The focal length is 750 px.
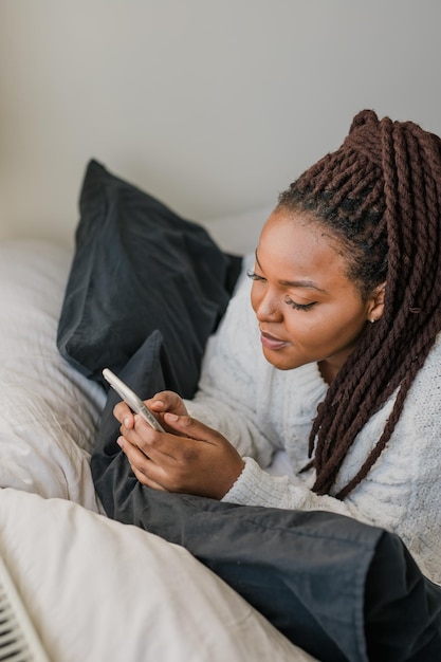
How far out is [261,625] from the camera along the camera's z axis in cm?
80

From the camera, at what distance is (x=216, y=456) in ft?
3.24

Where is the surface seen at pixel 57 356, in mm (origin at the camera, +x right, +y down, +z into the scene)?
(-272, 43, 1257)

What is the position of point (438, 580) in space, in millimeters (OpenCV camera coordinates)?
(311, 355, 1073)

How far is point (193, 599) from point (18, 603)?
0.58ft

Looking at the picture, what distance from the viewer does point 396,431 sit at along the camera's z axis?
42.1 inches

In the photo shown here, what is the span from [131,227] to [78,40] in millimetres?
479

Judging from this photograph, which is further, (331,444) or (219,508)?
(331,444)

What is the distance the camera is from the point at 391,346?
1054 mm

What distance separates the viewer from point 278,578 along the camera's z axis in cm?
80

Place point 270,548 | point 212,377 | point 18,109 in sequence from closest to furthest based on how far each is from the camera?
point 270,548, point 212,377, point 18,109

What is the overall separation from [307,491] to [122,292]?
0.49 meters

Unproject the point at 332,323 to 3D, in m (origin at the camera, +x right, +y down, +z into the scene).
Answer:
(0.15, -0.01, 1.03)

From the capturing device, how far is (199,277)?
5.17ft

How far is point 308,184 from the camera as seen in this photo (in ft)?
3.39

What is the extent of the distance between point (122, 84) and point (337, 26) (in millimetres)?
525

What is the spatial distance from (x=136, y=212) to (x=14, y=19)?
19.3 inches

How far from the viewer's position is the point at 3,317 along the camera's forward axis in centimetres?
129

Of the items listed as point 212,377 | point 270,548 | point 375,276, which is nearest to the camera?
point 270,548

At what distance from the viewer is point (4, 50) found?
5.26ft

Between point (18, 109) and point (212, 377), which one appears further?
point (18, 109)

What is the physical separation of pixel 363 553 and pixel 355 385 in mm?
393
